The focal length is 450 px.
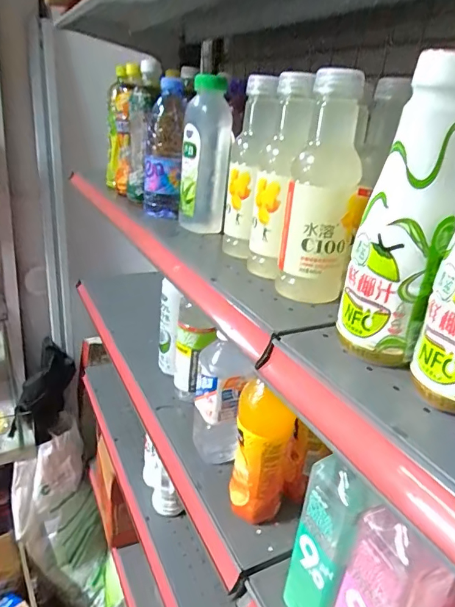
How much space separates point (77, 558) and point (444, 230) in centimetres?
148.4

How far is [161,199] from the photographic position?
0.70 metres

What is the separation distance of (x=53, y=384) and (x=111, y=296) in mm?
308

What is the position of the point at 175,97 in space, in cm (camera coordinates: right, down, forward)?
(-7.7, -30.7, 66.7)

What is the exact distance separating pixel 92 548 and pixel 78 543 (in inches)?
2.89

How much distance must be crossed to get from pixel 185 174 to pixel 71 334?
0.95 meters

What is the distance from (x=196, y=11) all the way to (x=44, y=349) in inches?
41.17

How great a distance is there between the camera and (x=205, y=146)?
588mm

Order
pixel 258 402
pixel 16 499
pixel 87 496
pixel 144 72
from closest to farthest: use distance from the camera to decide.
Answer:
pixel 258 402, pixel 144 72, pixel 16 499, pixel 87 496

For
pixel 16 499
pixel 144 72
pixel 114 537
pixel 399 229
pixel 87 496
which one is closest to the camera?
pixel 399 229

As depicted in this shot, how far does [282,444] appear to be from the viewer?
484 millimetres

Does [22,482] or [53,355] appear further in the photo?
[53,355]

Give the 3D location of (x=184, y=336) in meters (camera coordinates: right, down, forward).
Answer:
(-0.066, 0.050, 0.687)

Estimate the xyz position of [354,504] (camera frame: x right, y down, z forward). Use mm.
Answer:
(98, 156, 347)

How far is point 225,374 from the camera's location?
554 millimetres

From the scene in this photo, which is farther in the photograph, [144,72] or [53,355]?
[53,355]

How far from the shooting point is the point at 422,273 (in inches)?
11.37

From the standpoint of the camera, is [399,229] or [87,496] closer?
[399,229]

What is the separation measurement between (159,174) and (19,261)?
0.90 metres

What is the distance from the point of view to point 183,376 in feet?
2.35

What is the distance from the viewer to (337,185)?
39.6cm

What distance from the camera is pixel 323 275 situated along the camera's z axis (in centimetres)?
41.2

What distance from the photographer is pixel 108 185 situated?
882mm
